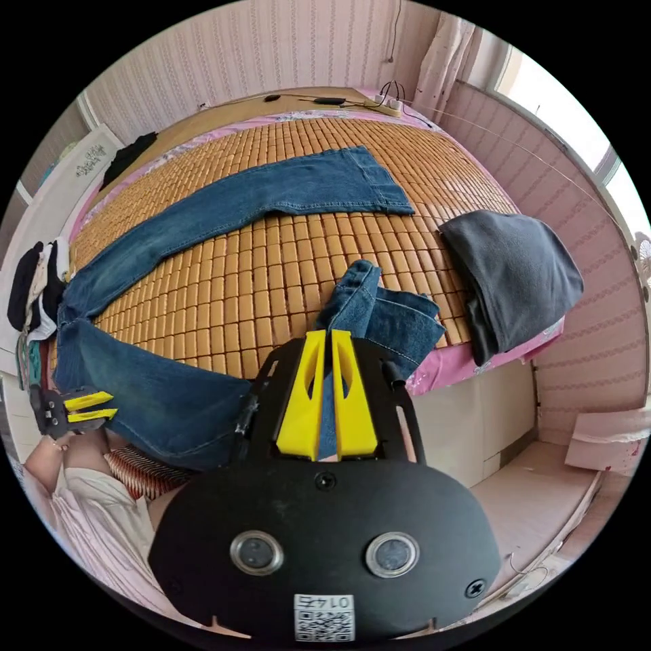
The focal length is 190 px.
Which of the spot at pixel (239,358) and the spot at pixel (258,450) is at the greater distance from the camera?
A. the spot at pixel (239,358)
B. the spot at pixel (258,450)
A. the spot at pixel (239,358)
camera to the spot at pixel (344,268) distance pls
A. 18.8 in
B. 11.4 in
B. 11.4 in
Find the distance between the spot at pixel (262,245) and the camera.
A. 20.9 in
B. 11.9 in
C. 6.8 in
B. 11.9 in
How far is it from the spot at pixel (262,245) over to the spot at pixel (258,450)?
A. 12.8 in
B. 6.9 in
A. 12.8 in
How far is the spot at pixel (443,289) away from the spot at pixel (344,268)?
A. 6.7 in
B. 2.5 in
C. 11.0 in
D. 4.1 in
A. 6.7 in
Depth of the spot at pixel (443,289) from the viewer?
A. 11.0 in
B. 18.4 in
A. 11.0 in
